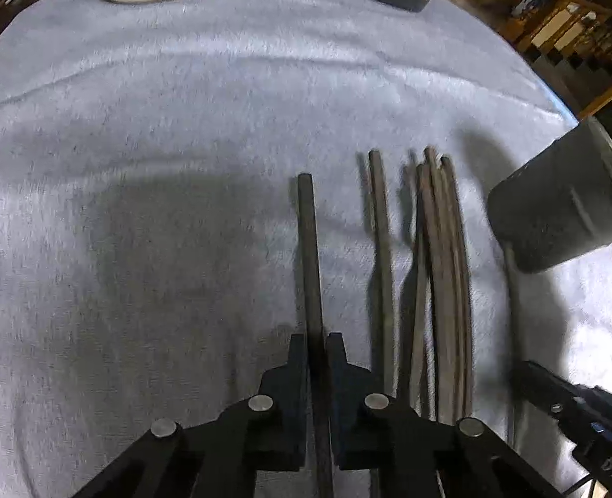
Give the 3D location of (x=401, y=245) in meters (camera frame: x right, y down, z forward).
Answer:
(0.050, -0.002, 0.157)

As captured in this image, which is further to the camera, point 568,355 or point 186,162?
point 568,355

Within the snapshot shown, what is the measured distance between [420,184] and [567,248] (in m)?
0.105

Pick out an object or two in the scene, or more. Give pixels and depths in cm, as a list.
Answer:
- cup [562, 199]: 12.9 cm
- grey cloth [135, 144]: 13.6 cm
- single chopstick [311, 245]: 14.2 cm

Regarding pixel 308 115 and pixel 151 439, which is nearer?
pixel 151 439

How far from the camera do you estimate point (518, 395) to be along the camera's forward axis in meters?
0.147

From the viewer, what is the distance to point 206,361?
0.375 feet

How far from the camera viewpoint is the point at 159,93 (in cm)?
15.1

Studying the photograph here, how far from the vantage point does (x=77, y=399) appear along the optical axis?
9.2cm

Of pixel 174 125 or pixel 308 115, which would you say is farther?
pixel 308 115

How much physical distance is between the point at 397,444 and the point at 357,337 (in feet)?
0.238

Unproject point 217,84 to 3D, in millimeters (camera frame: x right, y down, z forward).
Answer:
(-54, -101, 164)

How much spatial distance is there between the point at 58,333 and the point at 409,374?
6.41 inches

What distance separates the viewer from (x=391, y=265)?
14.7 cm

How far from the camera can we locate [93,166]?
12.5 cm

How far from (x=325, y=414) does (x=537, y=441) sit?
6.63 inches

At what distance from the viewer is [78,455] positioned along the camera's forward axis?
8.3cm

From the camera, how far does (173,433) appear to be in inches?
2.45
